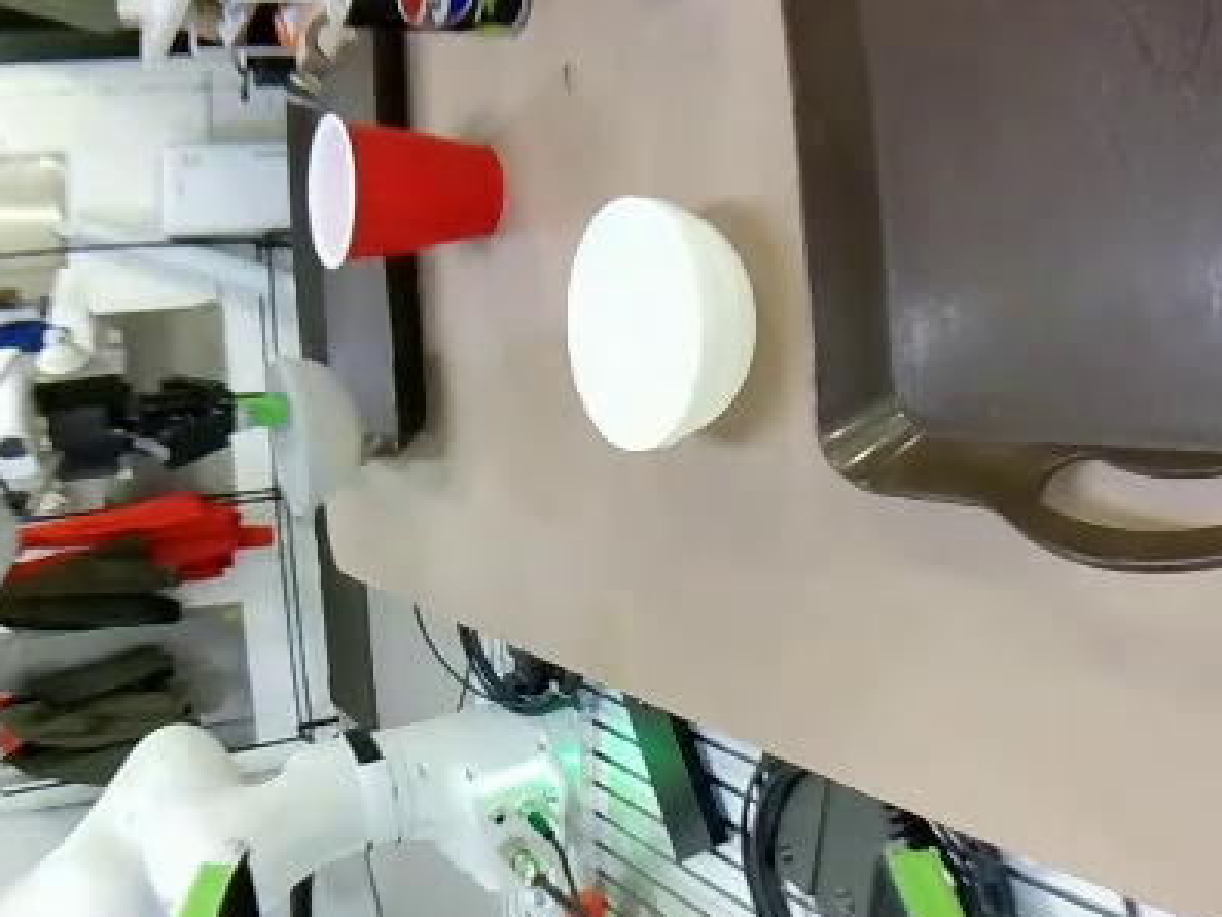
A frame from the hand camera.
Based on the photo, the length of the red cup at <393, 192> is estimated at 12.5 centimeters.
